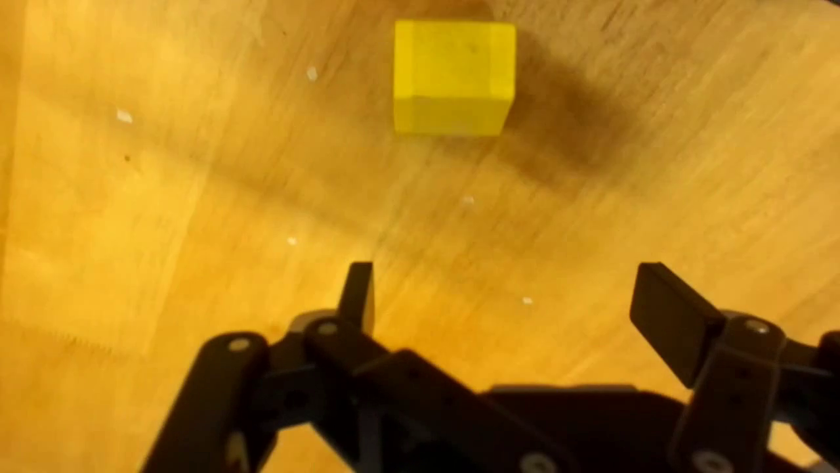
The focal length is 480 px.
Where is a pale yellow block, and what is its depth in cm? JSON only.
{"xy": [453, 54], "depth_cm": 15.8}
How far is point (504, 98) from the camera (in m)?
0.16
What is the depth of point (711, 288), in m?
0.26
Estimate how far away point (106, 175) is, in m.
0.22
